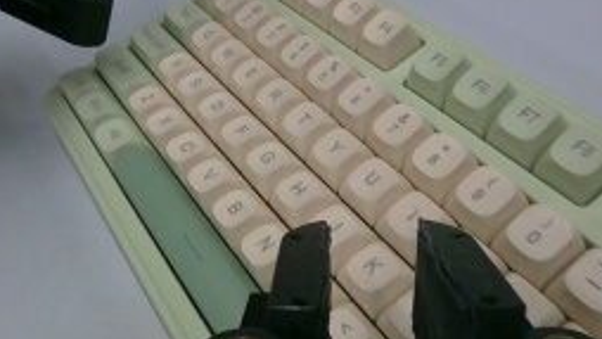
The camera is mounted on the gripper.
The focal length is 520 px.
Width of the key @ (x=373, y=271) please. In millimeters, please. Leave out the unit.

16

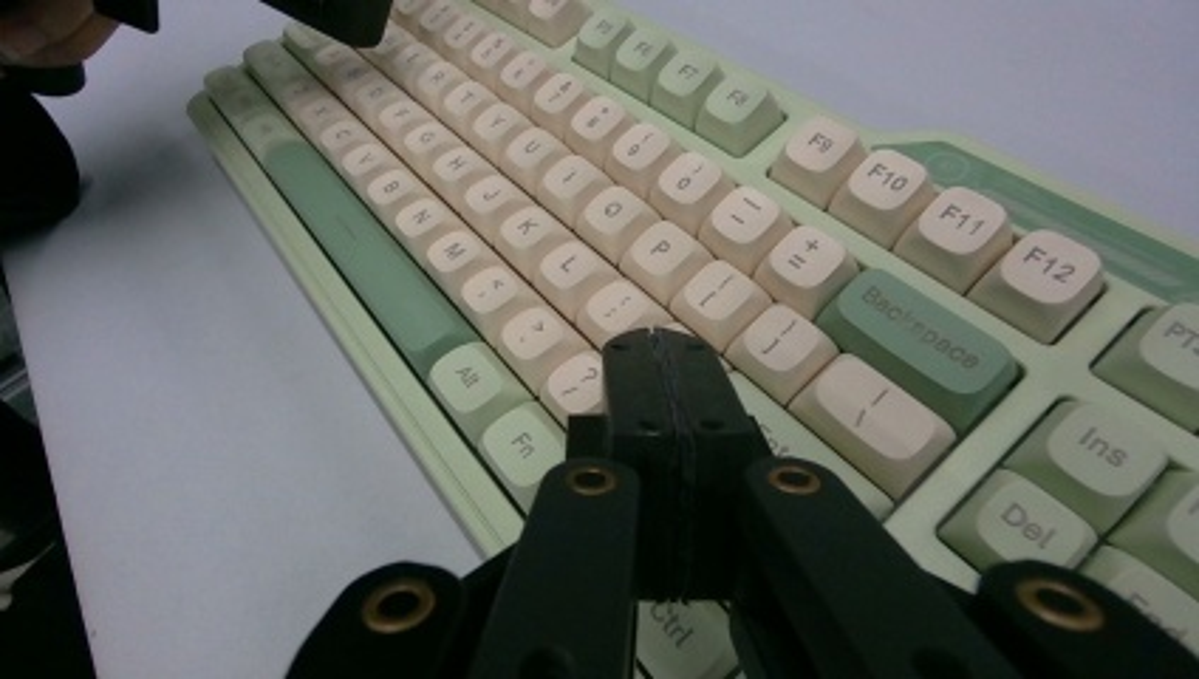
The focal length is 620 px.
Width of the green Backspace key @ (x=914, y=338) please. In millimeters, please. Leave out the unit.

18

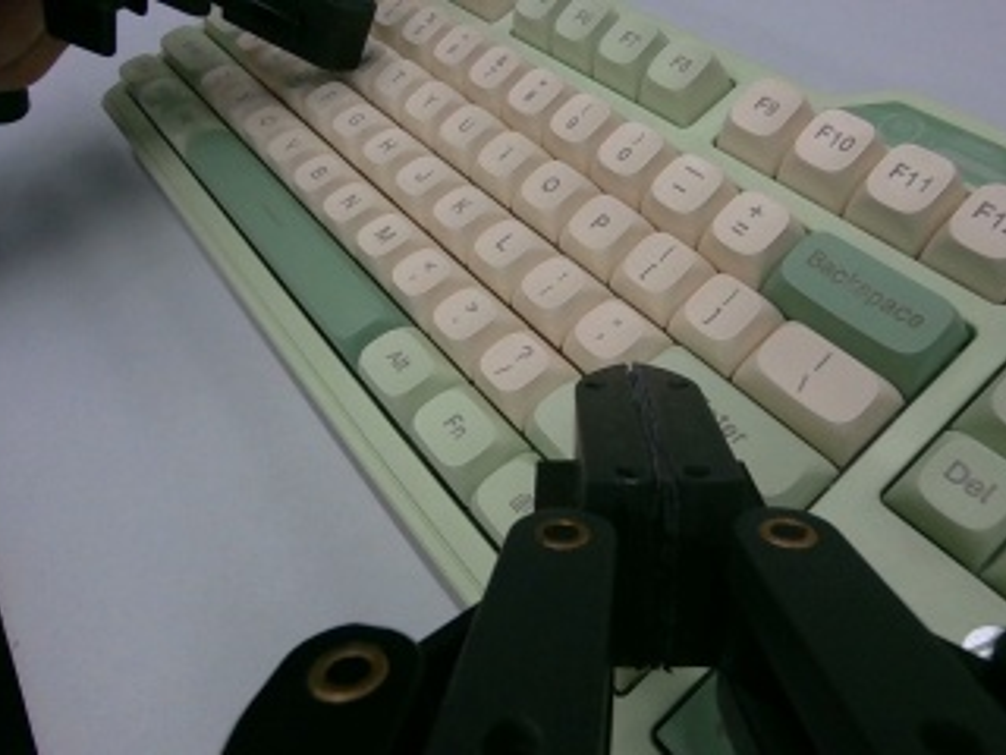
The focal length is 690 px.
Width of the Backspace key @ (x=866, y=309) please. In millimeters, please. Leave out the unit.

18

